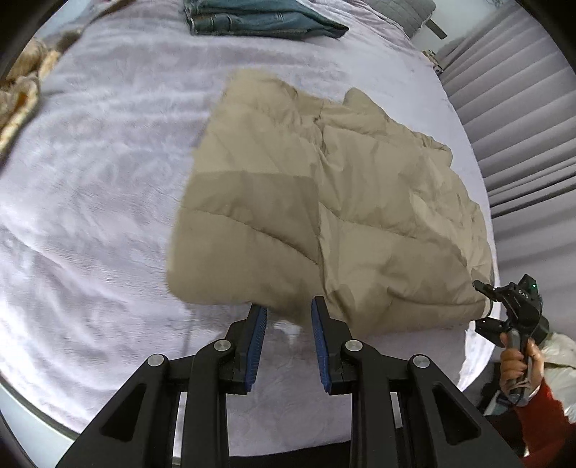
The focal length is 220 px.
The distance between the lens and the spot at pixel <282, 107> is 0.196 m.
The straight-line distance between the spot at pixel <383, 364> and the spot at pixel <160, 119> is 0.272 m.
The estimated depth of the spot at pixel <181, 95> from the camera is 0.203 m.
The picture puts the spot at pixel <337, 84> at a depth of 0.316 m.
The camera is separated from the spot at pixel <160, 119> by 0.183 m.
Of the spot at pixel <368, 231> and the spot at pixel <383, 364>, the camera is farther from the spot at pixel <368, 231>.
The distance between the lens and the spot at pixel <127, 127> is 0.159 m.
